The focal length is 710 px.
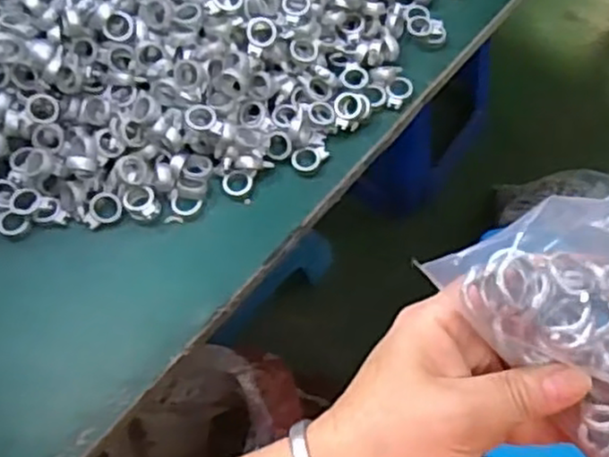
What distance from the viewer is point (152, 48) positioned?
64.0cm

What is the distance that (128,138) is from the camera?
652mm

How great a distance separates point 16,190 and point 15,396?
6.91 inches

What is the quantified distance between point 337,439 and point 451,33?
56.3 centimetres

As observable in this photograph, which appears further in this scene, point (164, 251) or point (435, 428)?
point (164, 251)

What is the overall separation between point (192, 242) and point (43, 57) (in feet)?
0.66

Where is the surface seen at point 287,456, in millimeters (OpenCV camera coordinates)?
(-5, 85, 266)

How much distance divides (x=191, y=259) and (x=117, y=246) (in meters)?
0.07

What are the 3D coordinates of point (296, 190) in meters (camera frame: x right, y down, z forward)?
(-0.004, -0.034, 0.656)

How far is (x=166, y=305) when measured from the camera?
62.5cm

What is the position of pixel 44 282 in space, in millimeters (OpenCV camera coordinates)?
(-219, 47, 647)

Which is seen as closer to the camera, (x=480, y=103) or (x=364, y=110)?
(x=364, y=110)

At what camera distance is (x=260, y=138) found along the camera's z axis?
65.2 centimetres

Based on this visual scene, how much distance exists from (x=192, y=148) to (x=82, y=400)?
22.9 cm

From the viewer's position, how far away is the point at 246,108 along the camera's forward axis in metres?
0.66

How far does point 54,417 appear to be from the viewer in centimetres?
59.9

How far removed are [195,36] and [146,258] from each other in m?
0.20

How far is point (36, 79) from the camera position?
660 millimetres

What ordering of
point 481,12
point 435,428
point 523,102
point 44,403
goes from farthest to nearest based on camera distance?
point 523,102 > point 481,12 > point 44,403 > point 435,428

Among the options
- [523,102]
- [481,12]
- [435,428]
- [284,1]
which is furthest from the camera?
[523,102]

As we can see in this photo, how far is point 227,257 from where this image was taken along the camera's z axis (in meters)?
0.64

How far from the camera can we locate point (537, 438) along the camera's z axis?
0.930ft
